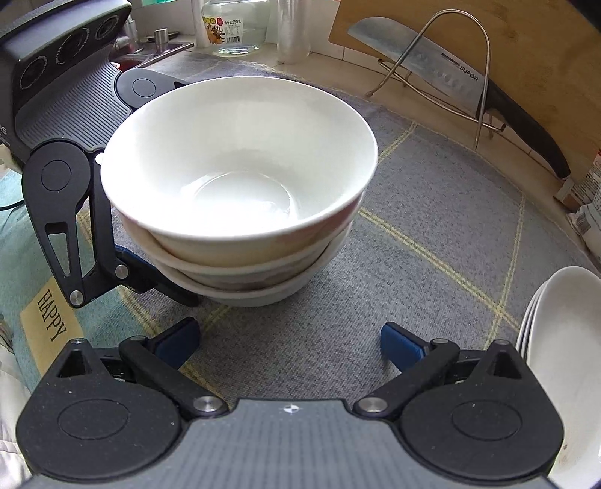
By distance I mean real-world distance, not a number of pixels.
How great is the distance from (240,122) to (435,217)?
158 mm

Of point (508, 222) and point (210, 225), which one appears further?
point (508, 222)

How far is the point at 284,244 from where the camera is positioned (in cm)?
8.1

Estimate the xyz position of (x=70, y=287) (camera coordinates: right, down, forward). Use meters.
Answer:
(-0.104, 0.014, 0.101)

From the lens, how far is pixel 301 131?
13.6 cm

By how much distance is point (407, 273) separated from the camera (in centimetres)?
17.1

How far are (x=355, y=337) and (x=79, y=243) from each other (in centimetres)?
21.5

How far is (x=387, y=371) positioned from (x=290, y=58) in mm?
417

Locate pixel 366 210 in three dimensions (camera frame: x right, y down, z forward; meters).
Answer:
(0.055, -0.034, 0.197)

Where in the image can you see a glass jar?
(233,26)

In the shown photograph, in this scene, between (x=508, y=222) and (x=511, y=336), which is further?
(x=508, y=222)

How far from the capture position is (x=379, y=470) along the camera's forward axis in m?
0.034

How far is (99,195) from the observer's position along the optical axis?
11.5 centimetres

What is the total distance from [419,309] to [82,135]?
0.222 meters

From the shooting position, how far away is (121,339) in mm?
145

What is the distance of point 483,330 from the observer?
15.0cm

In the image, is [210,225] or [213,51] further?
[213,51]

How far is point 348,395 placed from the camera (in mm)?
133
